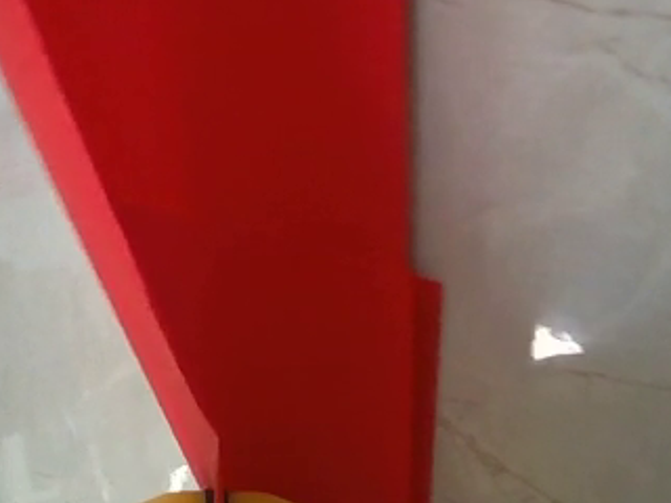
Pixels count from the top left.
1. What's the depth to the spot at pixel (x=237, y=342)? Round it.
0.08 meters
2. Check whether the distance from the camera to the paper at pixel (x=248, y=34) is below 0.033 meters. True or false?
false
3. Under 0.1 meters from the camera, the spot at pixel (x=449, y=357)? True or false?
true
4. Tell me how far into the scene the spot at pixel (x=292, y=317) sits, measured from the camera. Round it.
0.08 meters
